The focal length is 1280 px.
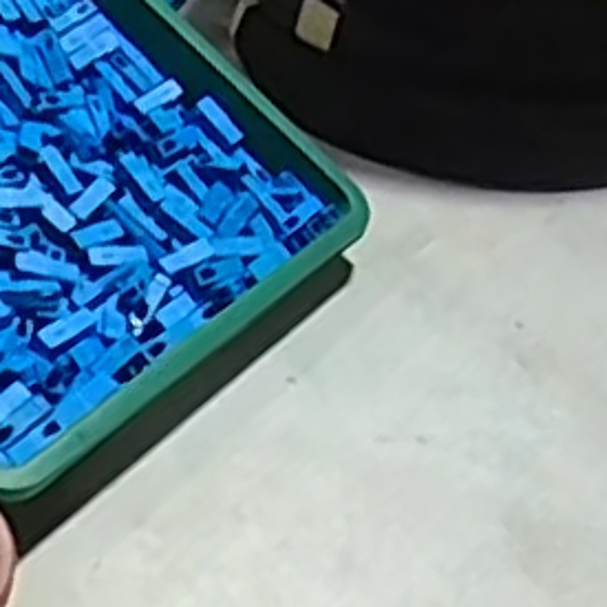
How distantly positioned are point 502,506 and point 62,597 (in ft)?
0.516

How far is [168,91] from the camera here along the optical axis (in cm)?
57.2

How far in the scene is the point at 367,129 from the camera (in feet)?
2.163

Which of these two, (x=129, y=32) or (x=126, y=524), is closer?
(x=126, y=524)

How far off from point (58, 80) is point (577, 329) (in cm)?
24.9

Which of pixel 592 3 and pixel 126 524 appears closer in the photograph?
pixel 126 524

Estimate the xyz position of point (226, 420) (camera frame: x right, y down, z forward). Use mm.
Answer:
(-29, 44, 485)

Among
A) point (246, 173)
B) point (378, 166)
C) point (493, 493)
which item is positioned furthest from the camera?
point (378, 166)

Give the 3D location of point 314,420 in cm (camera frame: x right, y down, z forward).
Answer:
(0.4, 4.5, 49.2)

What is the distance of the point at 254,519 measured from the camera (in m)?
0.448

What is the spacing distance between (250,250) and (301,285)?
0.034m

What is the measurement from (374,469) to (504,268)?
15.2cm

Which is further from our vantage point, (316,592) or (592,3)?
(592,3)

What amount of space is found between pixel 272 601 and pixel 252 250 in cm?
16.5

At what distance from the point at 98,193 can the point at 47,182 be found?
21mm

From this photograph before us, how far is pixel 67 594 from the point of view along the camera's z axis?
0.410 m

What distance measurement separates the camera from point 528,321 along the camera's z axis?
55.4cm

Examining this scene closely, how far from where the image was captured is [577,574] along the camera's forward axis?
17.33 inches

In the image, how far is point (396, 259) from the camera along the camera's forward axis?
58.5 cm

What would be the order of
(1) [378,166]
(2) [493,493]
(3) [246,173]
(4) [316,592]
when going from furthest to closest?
1. (1) [378,166]
2. (3) [246,173]
3. (2) [493,493]
4. (4) [316,592]

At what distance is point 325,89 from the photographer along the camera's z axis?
659mm

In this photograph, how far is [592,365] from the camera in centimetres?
53.7

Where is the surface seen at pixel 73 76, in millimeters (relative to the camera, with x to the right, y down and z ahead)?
(-101, -100, 556)
